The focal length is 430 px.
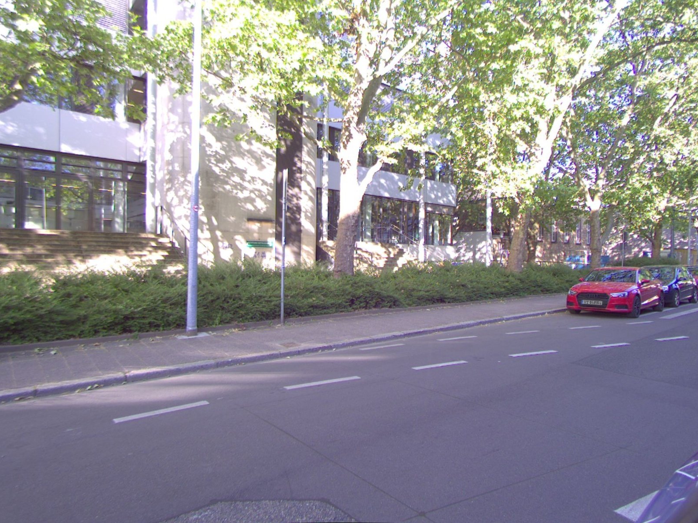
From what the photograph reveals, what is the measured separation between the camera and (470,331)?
9.53 metres

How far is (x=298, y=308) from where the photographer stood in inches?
385

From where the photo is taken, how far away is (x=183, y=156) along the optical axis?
53.7ft

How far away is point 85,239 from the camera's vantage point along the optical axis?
13984 mm

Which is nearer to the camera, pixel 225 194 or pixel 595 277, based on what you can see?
pixel 595 277

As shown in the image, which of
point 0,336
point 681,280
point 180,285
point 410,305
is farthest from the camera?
point 681,280

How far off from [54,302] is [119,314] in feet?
3.25

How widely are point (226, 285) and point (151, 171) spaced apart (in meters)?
9.06

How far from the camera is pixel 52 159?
1784cm

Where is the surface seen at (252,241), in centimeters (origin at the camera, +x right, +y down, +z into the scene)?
(-399, -80, 1782)

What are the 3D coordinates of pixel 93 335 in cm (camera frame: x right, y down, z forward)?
(-422, 118, 708)

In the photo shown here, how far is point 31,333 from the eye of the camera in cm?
662

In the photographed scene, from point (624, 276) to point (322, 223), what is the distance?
1277 cm

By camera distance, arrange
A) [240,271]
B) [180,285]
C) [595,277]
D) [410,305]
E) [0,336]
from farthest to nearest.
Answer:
[595,277], [410,305], [240,271], [180,285], [0,336]

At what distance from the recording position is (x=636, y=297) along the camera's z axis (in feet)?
39.6

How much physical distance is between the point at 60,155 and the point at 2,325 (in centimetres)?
1410

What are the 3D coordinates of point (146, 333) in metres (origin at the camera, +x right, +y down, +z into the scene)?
(-3.57, 1.22, 7.59)

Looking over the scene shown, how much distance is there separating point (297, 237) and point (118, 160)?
8.59 m

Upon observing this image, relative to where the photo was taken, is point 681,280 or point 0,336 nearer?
point 0,336

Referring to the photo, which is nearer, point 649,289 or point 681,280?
point 649,289

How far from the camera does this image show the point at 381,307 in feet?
37.6

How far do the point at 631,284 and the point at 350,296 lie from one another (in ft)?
26.3

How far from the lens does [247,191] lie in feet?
57.8
